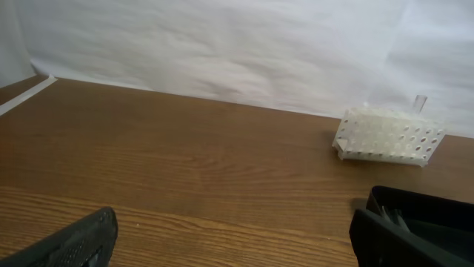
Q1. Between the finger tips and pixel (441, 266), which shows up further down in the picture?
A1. pixel (441, 266)

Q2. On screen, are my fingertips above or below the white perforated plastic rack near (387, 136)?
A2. below

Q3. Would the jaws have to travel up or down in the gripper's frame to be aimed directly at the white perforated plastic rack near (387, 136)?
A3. down

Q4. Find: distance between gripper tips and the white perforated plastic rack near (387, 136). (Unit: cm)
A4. 44.5

